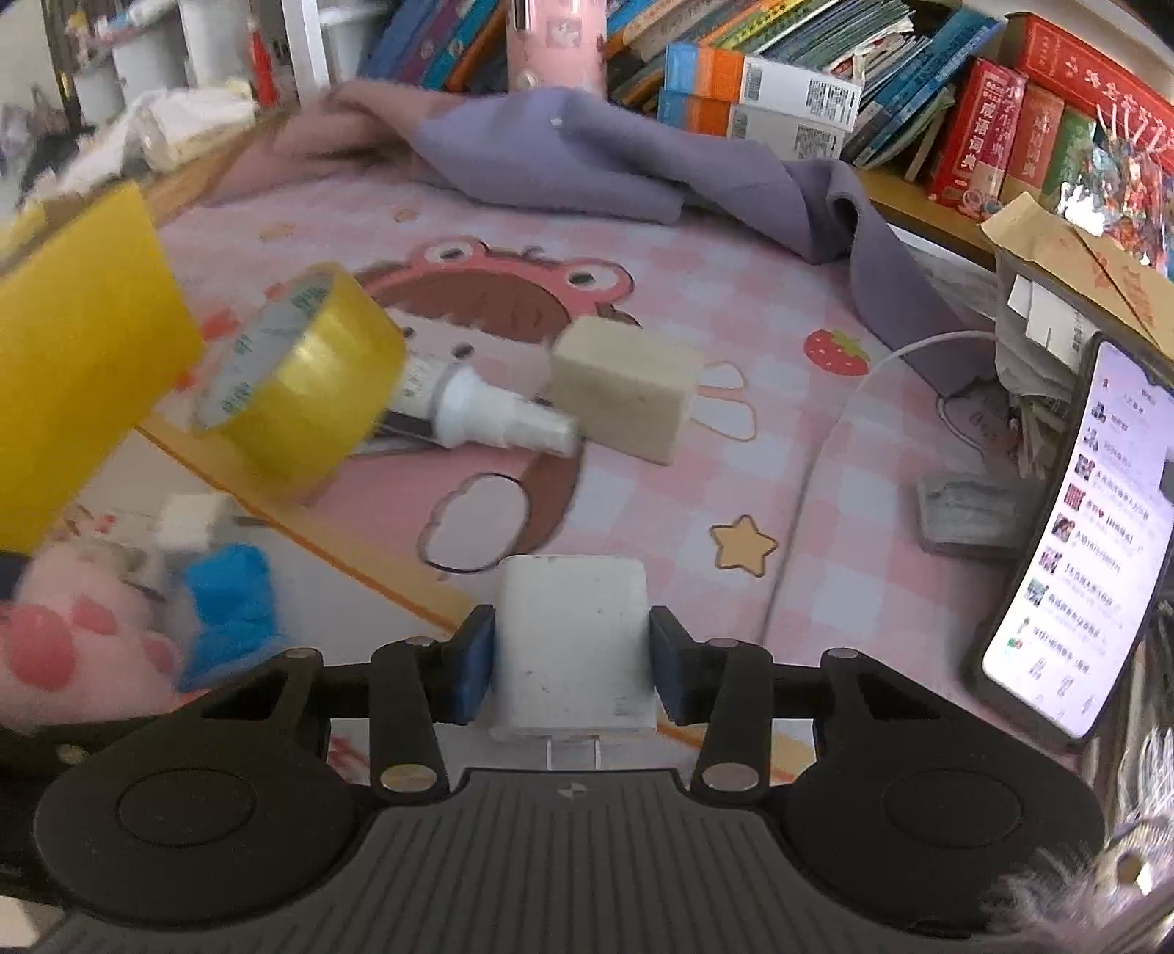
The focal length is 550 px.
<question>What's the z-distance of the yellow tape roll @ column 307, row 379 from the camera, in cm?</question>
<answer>16.0 cm.</answer>
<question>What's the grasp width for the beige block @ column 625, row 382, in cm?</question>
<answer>5.2 cm.</answer>
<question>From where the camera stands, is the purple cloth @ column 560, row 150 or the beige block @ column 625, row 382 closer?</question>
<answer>The beige block.</answer>
